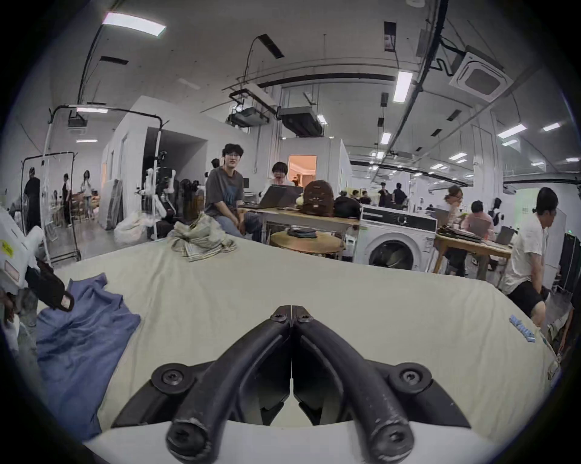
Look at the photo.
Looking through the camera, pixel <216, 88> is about 3.89 meters away.
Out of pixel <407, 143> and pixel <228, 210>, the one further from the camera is pixel <407, 143>.
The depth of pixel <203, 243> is 0.71 meters.
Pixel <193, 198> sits 4.12 meters from the camera.
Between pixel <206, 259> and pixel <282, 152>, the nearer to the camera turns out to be pixel <206, 259>.
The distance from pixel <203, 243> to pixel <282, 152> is 6.24 meters.
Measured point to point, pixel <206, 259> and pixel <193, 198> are 4.25 meters apart.
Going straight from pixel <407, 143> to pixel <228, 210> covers 8.33 meters.
